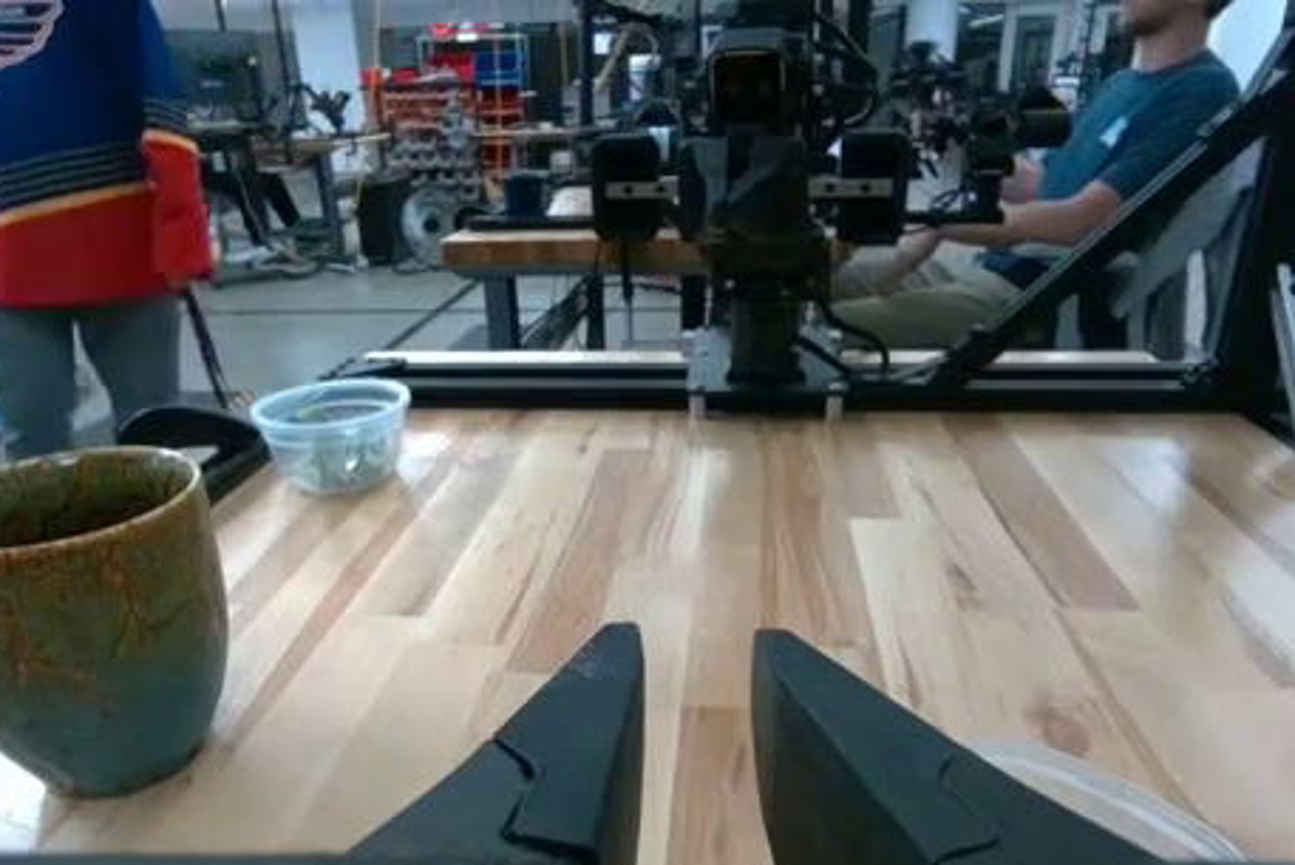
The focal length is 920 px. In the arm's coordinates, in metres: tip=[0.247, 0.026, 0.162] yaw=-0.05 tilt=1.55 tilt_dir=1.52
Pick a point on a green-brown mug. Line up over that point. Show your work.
Green-brown mug: at (60, 562)
Where the gripper would land: below the picture
Error right in the picture ≈ -0.192 m
Error up in the picture ≈ 0.169 m
Picture right, in the arm's axes = (cos(yaw), sin(yaw)) = (cos(-0.05), sin(-0.05)) = (0.999, -0.050)
Picture up, in the arm's axes = (-sin(yaw), cos(yaw)) = (0.050, 0.999)
Move = error right × picture right + error up × picture up = -0.192 × (0.999, -0.050) + 0.169 × (0.050, 0.999) = (-0.183, 0.178) m
Goal = tip + move = (0.247, 0.026) + (-0.183, 0.178) = (0.064, 0.204) m
Length of the move = √((-0.183)² + 0.178²) = 0.255 m
Already lined up (within 0.02 m)? 0.255 ≥ 0.02, so no
